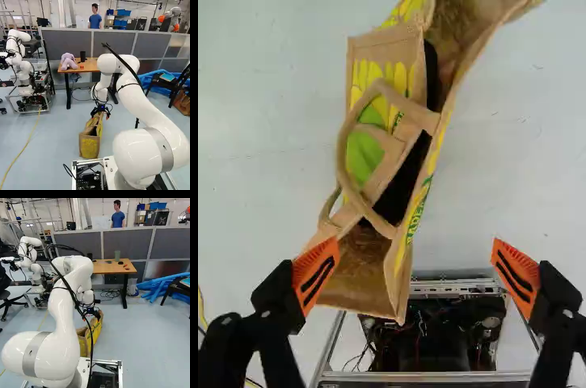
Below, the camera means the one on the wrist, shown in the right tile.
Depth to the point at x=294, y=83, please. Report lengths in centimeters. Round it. about 46 cm
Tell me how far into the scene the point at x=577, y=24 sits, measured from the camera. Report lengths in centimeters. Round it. about 34 cm
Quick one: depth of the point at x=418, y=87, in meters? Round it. about 0.20 m
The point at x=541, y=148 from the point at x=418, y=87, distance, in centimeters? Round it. about 43 cm
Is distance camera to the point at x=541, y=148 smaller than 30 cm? no
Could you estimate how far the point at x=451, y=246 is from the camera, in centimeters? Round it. about 61 cm
